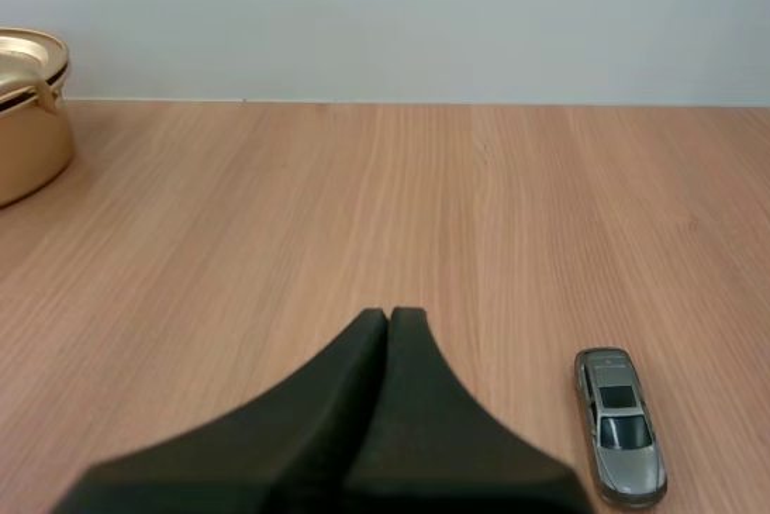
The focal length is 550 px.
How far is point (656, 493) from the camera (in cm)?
20.0
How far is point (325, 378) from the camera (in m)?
0.080
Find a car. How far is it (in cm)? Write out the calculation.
Location: (620, 421)
Edge pixels: (587, 435), (651, 420)
Span in pixels = sqrt((651 - 587)^2 + (435 - 420)^2) = 66 px
True span: about 2.6 cm
Distance from the camera = focal length * true span / span in pixels = 550 * 2.6 / 66 = 21.7 cm
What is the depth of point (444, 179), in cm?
38.6
